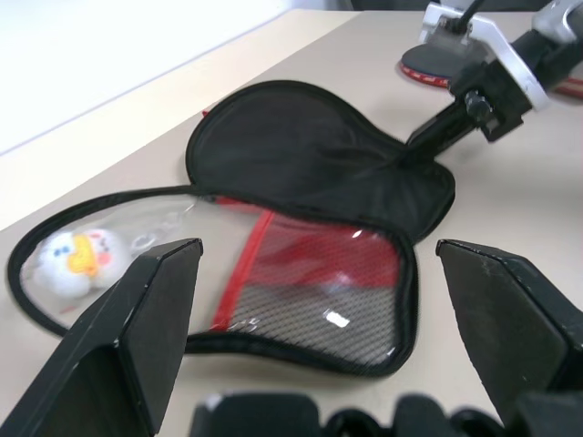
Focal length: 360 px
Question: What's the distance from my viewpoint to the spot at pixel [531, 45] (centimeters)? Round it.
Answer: Estimated at 24 cm.

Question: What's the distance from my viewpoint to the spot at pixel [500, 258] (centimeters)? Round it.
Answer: Estimated at 8 cm.

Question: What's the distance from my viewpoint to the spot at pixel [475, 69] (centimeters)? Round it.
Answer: Estimated at 26 cm.

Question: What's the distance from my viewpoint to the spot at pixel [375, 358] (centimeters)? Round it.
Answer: Estimated at 20 cm.

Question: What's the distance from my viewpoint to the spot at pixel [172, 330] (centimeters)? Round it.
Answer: Estimated at 8 cm.

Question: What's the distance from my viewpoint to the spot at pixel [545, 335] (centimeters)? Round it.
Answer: Estimated at 6 cm.

